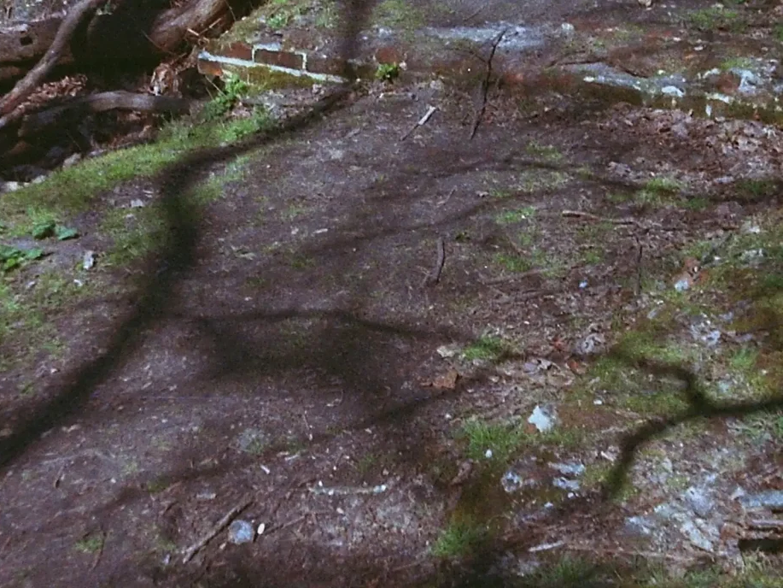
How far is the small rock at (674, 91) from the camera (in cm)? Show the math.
Endpoints: (660, 89), (685, 93)
Real size ≈ 13.8 cm
Size in the image = √((685 − 660)² + (93 − 89)²) = 25 px
Focal length ≈ 930 px
Distance from the camera = focal length × real size ÷ size in the image = 930 × 13.8 ÷ 25 = 513.4 cm
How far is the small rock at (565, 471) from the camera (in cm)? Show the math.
Endpoints: (550, 469), (585, 468)
Real size ≈ 11.2 cm
Size in the image = √((585 − 550)² + (469 − 468)²) = 35 px
Distance from the camera = focal length × real size ÷ size in the image = 930 × 11.2 ÷ 35 = 297.6 cm
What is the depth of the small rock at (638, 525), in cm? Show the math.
Endpoints: (624, 522), (655, 526)
Real size ≈ 9.3 cm
Size in the image = √((655 − 624)² + (526 − 522)²) = 31 px
Distance from the camera = focal length × real size ÷ size in the image = 930 × 9.3 ÷ 31 = 279.0 cm
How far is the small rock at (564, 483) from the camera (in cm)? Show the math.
Endpoints: (552, 480), (579, 487)
Real size ≈ 8.8 cm
Size in the image = √((579 − 552)² + (487 − 480)²) = 28 px
Distance from the camera = focal length × real size ÷ size in the image = 930 × 8.8 ÷ 28 = 292.3 cm
